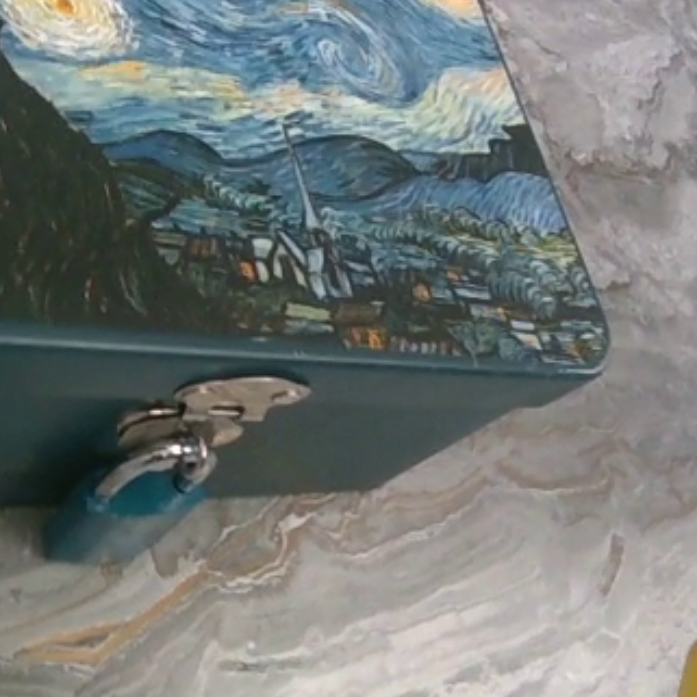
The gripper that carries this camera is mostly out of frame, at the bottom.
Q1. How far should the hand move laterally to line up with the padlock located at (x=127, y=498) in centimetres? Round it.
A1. 3 centimeters left, approximately.

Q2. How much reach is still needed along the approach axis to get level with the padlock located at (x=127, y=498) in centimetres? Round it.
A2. About 6 centimeters, forward only.

